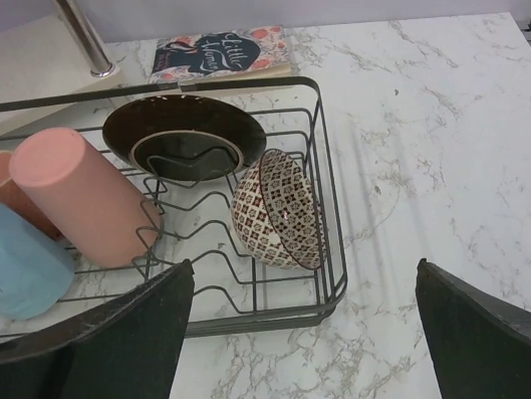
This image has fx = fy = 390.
Question: The dish rack located at x=90, y=96: nearer than 22cm to the end effector's fingertips? Write 1 for yes and 0 for no.
Answer: 0

